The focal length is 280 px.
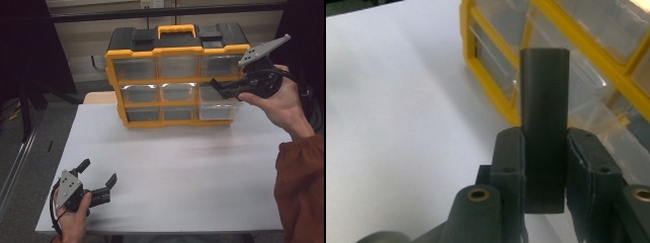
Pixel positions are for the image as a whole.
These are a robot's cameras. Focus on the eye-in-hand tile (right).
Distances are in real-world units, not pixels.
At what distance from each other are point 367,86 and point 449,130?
15.3 centimetres

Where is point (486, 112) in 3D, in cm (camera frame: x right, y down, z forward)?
(-0.1, -1.3, 44.0)

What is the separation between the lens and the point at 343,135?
411mm

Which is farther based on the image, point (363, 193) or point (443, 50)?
point (443, 50)

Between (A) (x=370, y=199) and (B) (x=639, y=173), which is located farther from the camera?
(A) (x=370, y=199)

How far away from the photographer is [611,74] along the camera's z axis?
0.697 ft

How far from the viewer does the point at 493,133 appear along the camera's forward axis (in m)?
0.420

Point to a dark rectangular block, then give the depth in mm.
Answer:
(544, 117), 94 mm

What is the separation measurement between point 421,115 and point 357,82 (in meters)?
0.121

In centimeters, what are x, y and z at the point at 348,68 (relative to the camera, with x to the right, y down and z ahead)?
(-22.3, -8.5, 48.0)

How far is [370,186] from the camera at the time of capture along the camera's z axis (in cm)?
37.1

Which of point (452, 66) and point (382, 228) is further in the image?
point (452, 66)

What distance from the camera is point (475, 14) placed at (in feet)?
1.279

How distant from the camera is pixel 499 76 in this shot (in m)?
0.418

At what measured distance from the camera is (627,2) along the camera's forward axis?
186mm

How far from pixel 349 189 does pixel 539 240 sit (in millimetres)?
246

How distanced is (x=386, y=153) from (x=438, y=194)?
0.309ft

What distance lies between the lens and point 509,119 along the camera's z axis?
0.413m
